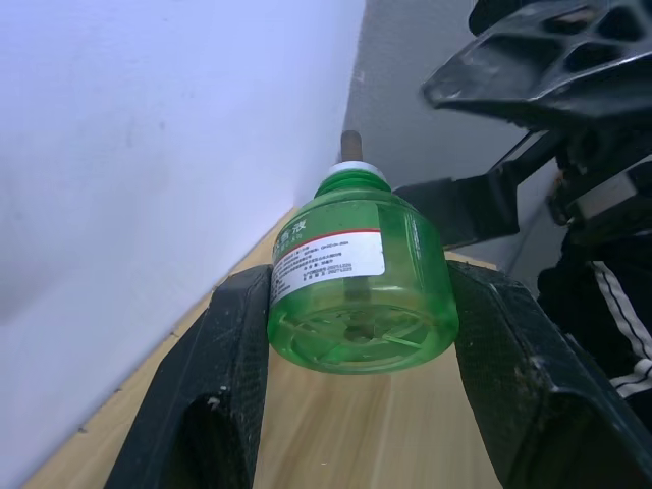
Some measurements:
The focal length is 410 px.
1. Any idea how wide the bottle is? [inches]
Around 1.4 inches
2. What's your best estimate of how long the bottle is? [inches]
Around 2.1 inches
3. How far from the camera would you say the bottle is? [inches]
Around 2.9 inches
